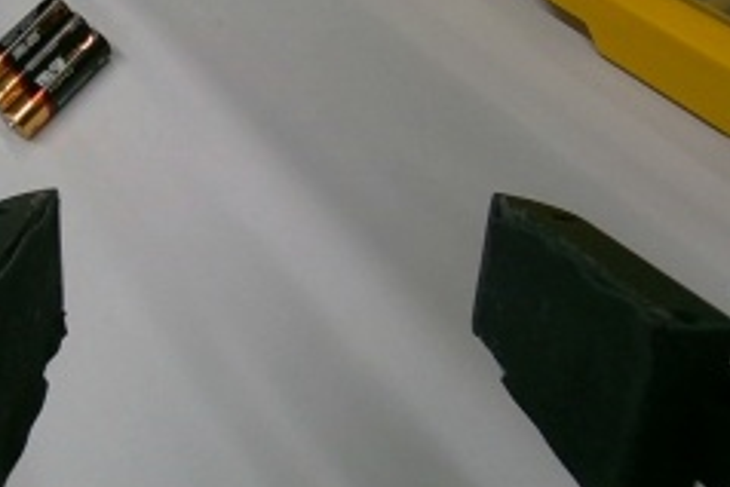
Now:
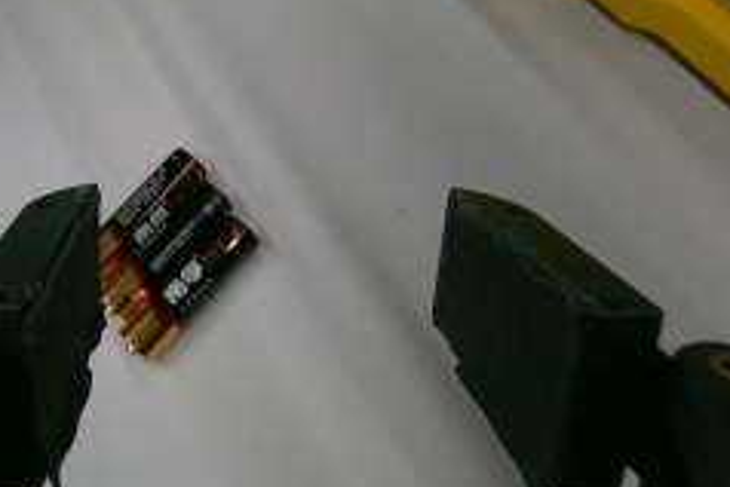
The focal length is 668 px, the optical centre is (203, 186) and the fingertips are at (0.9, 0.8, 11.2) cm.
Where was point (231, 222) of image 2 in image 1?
[87, 31]
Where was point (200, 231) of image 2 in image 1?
[63, 42]
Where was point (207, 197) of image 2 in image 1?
[68, 20]
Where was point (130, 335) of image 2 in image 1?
[10, 116]
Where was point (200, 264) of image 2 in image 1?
[64, 59]
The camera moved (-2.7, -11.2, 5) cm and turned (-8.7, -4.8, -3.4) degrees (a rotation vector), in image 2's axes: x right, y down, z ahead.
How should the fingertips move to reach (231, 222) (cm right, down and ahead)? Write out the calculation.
In image 1: (87, 31)
Lens distortion: small
Corrected for the turn = (87, 31) rotated by (8.7, 4.8, 3.4) degrees = (153, -84)
Shift in y = -84 − 222 = -306 px
Pixels from centre = -84 − 186 = -270 px
Depth = (focal length × move down − pixels from centre × move ahead) / shift = (668 × (-11.2) − (-270) × 5) / (-306) = (-7481.6 − (-1350)) / (-306) = -6131.6 / (-306) = 20.0 cm
Right of the camera = (x − centre x) × depth / focal length = (231 − 203) × 20.0 / 668 = 0.8 cm
Down from the camera = (y − centre y) × depth / focal length = (222 − 186) × 20.0 / 668 = 1.1 cm
Offset = (right, down, depth) − fingertips = (0.8, 1.1, 20.0) − (0.9, 0.8, 11.2) = (-0.1, 0.3, 8.8) cm
Between the fingers? no
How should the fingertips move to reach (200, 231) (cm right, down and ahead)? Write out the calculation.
In image 1: (63, 42)
Lens distortion: small
Corrected for the turn = (63, 42) rotated by (8.7, 4.8, 3.4) degrees = (128, -73)
Shift in y = -73 − 231 = -304 px
Pixels from centre = -73 − 186 = -259 px
Depth = (focal length × move down − pixels from centre × move ahead) / shift = (668 × (-11.2) − (-259) × 5) / (-304) = (-7481.6 − (-1295)) / (-304) = -6186.6 / (-304) = 20.4 cm
Right of the camera = (x − centre x) × depth / focal length = (200 − 203) × 20.4 / 668 = -0.1 cm
Down from the camera = (y − centre y) × depth / focal length = (231 − 186) × 20.4 / 668 = 1.4 cm
Offset = (right, down, depth) − fingertips = (-0.1, 1.4, 20.4) − (0.9, 0.8, 11.2) = (-1.0, 0.6, 9.2) cm
Between the fingers? no
